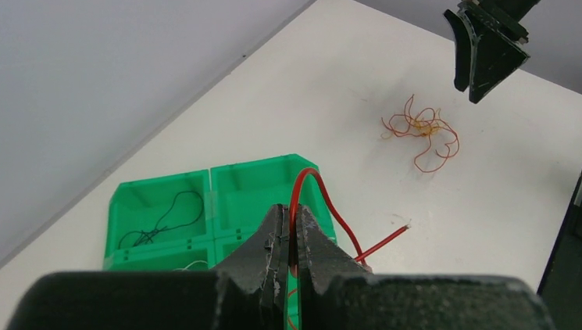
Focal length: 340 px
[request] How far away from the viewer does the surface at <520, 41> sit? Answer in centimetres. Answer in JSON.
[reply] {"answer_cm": 42.2}
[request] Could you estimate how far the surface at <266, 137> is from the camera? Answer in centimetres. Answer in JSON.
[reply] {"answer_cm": 67.3}
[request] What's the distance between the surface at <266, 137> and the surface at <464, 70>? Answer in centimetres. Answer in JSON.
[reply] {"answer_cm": 36.4}
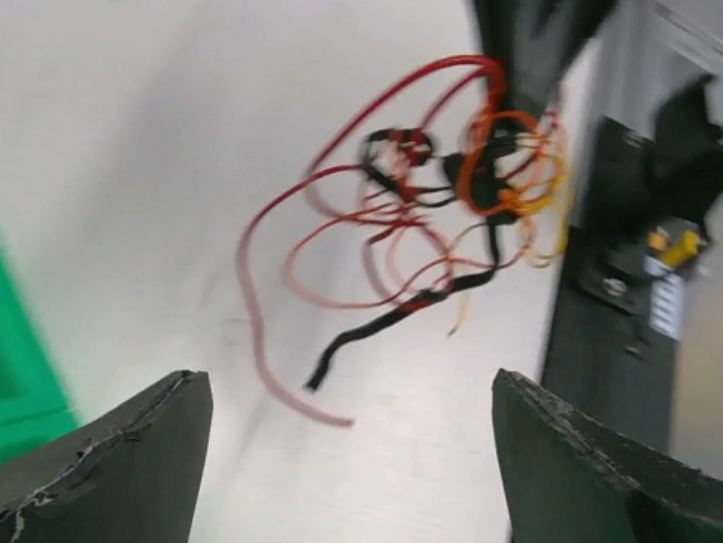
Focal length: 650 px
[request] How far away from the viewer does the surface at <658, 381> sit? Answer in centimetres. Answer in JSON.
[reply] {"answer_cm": 55.4}
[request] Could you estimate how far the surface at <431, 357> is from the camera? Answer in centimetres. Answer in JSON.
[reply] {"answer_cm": 47.9}
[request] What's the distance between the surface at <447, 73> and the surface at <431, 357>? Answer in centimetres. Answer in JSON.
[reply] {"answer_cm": 26.4}
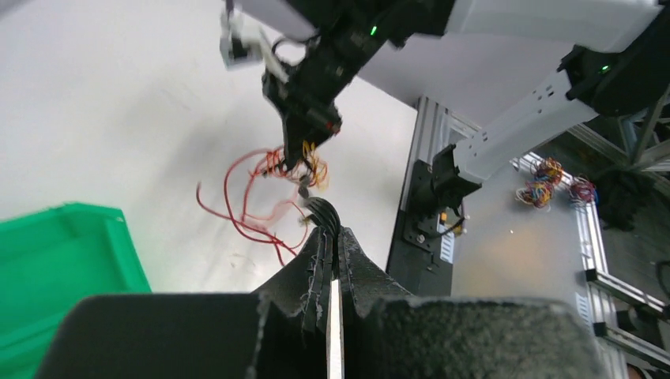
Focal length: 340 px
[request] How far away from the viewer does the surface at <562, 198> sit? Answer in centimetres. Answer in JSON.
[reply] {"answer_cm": 90.0}
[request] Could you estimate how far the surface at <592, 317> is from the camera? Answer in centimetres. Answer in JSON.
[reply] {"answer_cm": 74.7}
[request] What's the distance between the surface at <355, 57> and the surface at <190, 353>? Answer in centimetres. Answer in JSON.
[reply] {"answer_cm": 36.8}
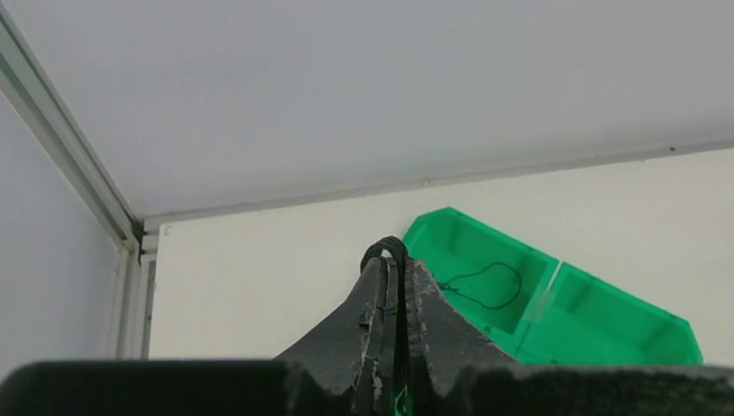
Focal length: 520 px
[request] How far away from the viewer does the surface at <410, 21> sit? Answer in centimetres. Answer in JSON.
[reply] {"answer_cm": 54.3}
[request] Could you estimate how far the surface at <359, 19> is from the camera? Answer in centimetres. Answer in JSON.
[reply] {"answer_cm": 53.3}
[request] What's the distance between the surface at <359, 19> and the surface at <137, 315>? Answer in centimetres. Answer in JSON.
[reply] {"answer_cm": 42.9}
